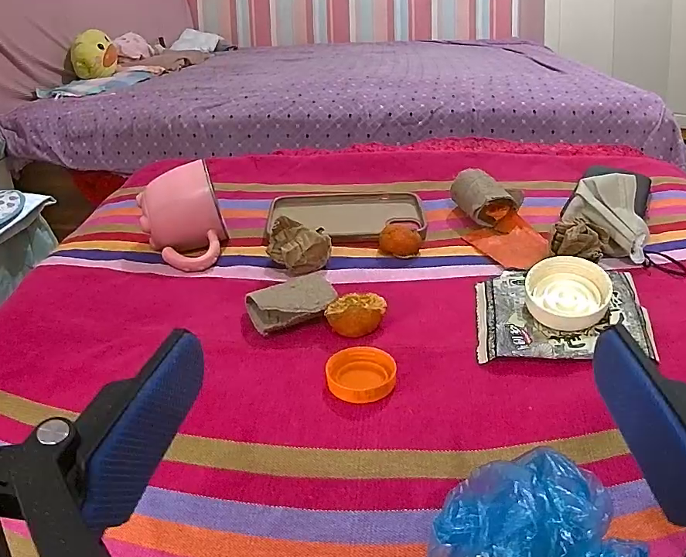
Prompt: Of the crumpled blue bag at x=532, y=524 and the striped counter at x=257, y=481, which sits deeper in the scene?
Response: The striped counter

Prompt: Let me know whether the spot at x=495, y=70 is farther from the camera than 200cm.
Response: No

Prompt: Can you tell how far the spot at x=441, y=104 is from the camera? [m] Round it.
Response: 1.07m

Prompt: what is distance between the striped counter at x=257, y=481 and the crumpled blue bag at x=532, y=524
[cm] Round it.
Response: 13cm

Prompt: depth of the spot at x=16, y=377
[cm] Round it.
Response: 28cm

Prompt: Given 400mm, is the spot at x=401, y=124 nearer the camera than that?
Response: No

